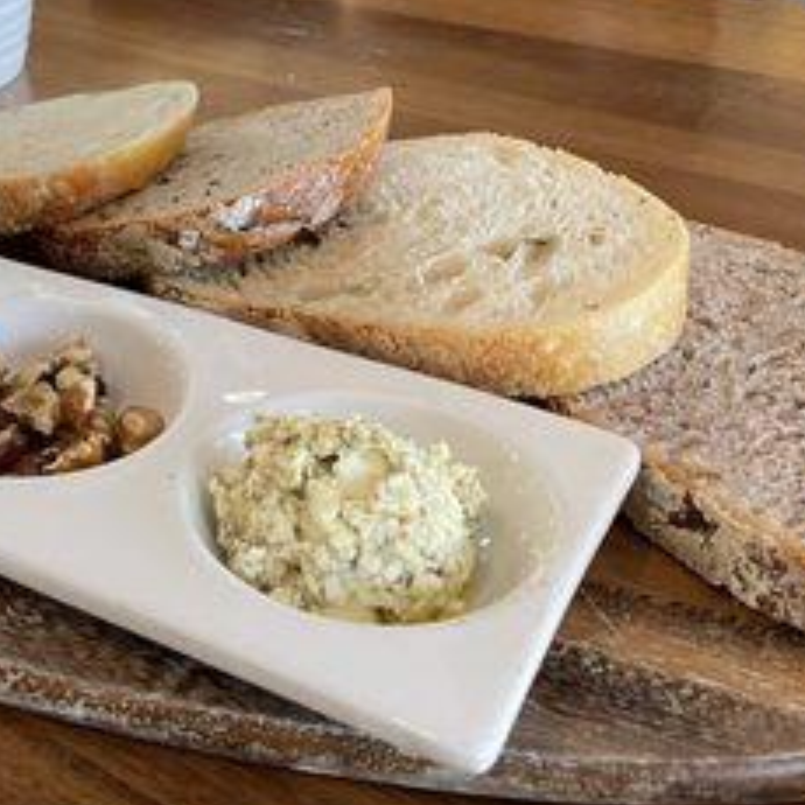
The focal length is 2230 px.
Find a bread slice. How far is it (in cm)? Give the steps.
Position in the image: (477, 267)
Edge pixels: (155, 281), (687, 267)
Size in pixels = sqrt((687 - 155)^2 + (281 - 267)^2) = 532 px
Actual size ≈ 15.0 cm
Depth = focal length * actual size / size in pixels = 2230 * 15.0 / 532 = 62.9 cm
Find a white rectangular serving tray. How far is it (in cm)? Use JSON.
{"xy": [78, 512], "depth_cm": 51.4}
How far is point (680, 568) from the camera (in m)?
0.529
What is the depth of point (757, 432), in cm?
56.0
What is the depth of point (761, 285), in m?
0.629
